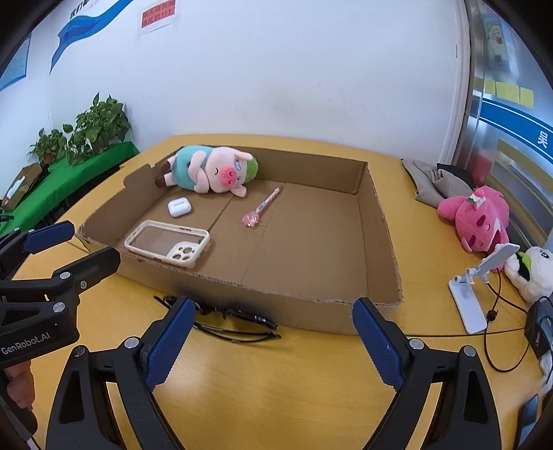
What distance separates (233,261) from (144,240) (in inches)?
6.64

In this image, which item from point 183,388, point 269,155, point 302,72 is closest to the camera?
point 183,388

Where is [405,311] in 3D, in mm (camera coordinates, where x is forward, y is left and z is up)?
(236, -179, -97)

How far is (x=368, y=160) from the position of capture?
2.174ft

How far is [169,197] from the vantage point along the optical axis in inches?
16.44

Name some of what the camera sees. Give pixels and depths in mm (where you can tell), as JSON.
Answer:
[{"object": "pink pen", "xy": [262, 207], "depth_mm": 380}, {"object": "white earbud case", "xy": [179, 206], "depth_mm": 359}, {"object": "pink plush", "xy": [480, 216]}, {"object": "shallow cardboard box", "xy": [380, 221], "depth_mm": 266}, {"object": "cream phone case", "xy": [167, 244], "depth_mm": 312}, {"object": "white phone stand", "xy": [468, 307]}]

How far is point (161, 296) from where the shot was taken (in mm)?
247

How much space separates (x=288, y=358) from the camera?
0.20m

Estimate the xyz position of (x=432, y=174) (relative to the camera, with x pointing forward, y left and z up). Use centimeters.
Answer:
(50.3, -49.8, 20.2)

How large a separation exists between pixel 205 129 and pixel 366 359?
1.02 metres

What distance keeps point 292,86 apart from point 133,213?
72.0cm

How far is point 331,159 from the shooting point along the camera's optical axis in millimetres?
410

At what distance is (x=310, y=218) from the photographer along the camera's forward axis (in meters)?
0.37

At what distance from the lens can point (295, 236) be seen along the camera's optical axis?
33.7cm

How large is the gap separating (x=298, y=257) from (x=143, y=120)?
1150 millimetres

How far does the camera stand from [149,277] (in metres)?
0.22

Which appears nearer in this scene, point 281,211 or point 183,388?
point 183,388

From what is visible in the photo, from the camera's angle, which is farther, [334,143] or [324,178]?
[334,143]
